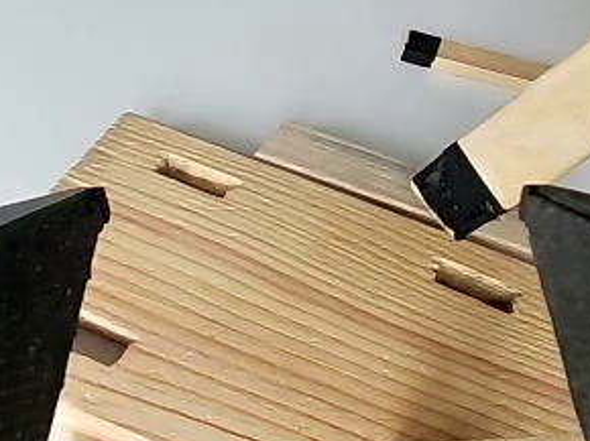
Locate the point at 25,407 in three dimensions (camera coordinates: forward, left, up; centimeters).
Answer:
(7.6, 3.2, -2.2)

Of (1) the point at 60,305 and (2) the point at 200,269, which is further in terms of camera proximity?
(2) the point at 200,269

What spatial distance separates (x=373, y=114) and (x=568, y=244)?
0.296 meters

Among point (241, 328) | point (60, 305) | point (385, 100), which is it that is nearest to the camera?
point (60, 305)

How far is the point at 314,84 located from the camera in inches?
15.03

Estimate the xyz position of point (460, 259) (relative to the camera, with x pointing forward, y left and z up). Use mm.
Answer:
(284, -76, -17)

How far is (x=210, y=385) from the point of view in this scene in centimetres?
22.8

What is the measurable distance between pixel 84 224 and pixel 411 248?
0.207m

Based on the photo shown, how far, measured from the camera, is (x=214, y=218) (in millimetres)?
273

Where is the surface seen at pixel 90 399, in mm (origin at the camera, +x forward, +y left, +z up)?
(220, 70, -61)

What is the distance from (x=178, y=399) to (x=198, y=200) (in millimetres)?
90

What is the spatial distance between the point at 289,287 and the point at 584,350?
183 millimetres

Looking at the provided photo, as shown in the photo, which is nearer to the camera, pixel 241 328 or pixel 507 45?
pixel 241 328

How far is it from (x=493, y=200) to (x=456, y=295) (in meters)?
0.044

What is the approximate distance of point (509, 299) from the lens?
278 mm

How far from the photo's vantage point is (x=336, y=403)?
231mm

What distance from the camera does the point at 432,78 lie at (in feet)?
1.325

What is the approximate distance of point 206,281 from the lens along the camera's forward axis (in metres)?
0.253

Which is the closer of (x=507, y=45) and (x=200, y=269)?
(x=200, y=269)

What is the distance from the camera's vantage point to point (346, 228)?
0.927ft

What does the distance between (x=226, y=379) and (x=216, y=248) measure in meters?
0.057

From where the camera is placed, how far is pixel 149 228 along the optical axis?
26.4 centimetres

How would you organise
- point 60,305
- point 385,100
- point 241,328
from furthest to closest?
point 385,100 > point 241,328 > point 60,305
